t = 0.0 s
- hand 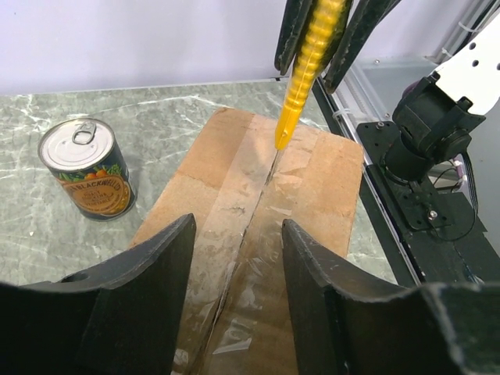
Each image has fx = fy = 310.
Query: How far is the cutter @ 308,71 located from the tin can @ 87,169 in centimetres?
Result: Around 26.7 cm.
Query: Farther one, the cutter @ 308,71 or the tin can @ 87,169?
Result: The tin can, by depth.
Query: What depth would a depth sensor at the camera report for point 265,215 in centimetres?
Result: About 15.8 cm.
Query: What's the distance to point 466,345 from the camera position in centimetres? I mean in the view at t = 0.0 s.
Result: 3.0 cm or so.
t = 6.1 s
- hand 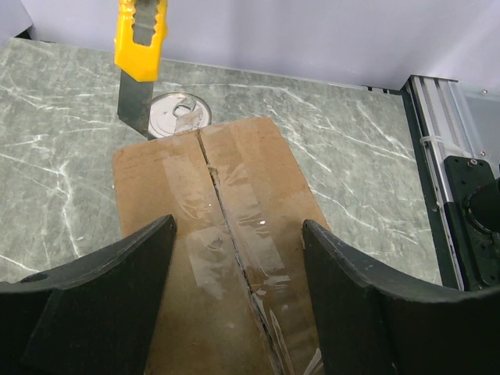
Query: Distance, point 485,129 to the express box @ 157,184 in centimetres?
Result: I'd say 59.1 cm.
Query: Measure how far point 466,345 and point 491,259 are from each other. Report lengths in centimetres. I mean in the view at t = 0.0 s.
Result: approx 47.4 cm
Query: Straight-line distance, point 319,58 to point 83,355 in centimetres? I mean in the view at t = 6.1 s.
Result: ~58.8 cm
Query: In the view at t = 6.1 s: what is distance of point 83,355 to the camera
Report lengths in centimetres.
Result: The depth is 7.3 cm.
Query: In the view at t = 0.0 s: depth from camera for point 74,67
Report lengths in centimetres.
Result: About 52.8 cm.
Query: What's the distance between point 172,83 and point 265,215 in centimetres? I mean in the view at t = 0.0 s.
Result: About 50.6 cm, straight-line.
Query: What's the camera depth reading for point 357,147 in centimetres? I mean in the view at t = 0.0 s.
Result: Somewhere near 19.1 cm.
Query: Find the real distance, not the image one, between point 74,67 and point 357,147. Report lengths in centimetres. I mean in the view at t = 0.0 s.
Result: My estimate is 53.6 cm.
